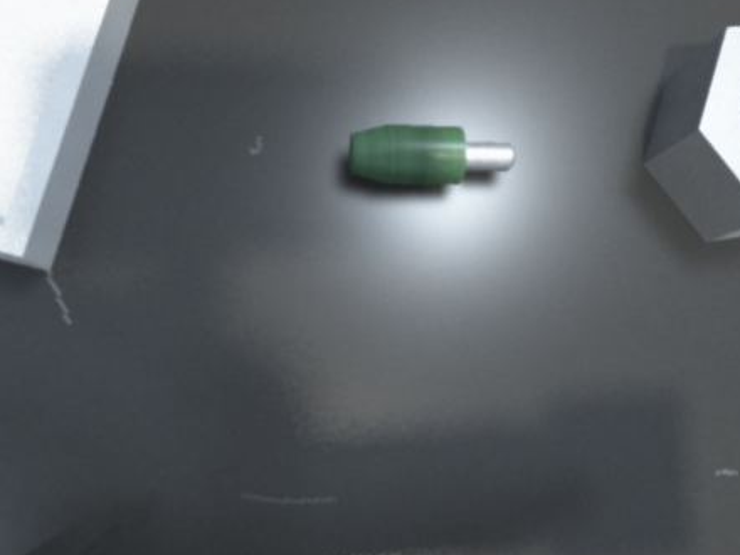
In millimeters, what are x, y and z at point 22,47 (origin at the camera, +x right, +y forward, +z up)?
(-61, 126, 40)

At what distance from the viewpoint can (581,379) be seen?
0.132 m

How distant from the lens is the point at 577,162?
14.1 centimetres

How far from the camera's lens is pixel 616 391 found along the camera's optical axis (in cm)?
13.3

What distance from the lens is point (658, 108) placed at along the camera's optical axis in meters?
0.145

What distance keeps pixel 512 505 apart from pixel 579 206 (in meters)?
0.064

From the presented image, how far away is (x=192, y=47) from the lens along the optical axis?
0.134 m

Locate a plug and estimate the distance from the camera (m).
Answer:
(424, 153), 0.125 m

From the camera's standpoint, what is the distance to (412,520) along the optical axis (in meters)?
0.123

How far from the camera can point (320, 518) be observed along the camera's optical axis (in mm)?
121

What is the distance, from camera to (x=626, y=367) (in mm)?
134

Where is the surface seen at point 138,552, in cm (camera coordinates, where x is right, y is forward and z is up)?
(-4.0, 11.7, -4.8)

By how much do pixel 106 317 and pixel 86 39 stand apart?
47 millimetres
